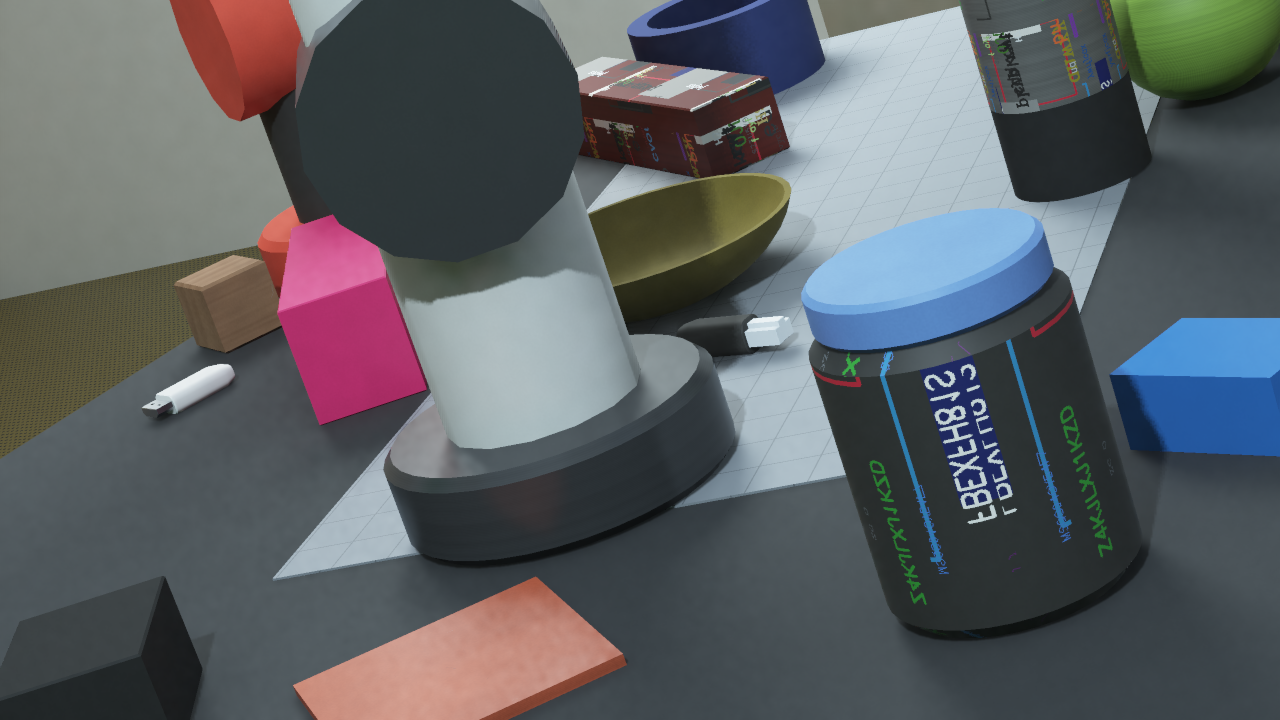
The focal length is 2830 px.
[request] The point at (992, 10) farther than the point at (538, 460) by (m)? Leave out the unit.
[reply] 0.18
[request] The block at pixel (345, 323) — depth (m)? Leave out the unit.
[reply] 1.21
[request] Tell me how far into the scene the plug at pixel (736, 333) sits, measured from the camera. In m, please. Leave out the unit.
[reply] 1.12
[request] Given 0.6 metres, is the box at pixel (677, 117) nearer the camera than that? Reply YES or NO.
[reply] NO
